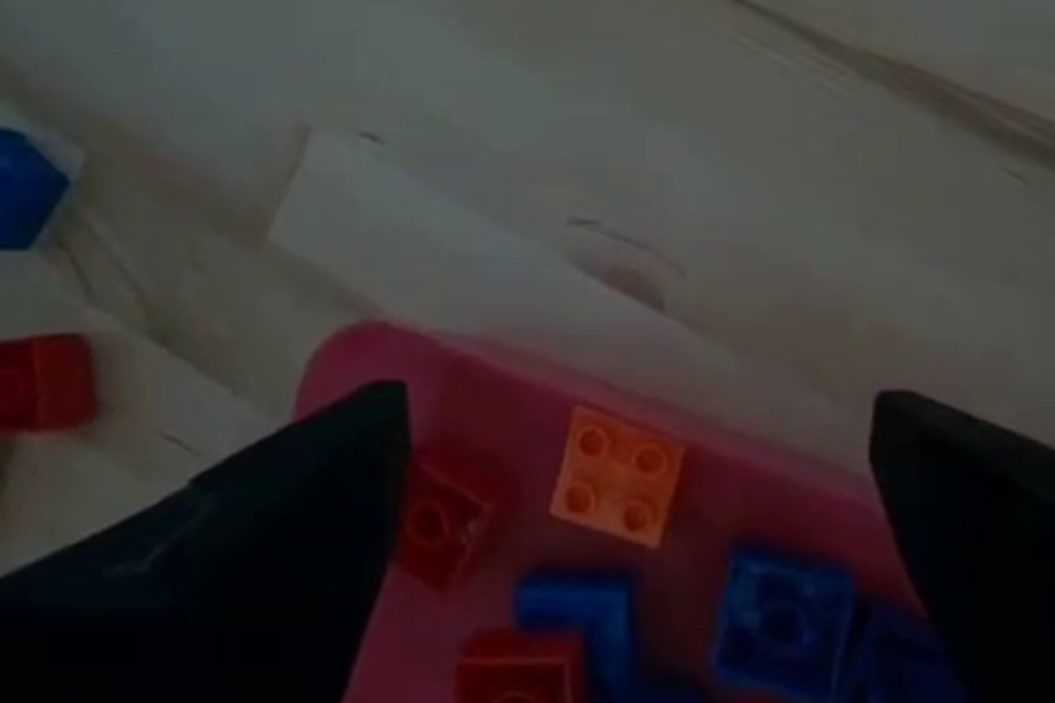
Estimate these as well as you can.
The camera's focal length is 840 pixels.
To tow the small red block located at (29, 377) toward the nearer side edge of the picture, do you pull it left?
yes
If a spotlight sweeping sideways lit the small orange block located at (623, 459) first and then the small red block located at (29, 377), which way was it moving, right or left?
left
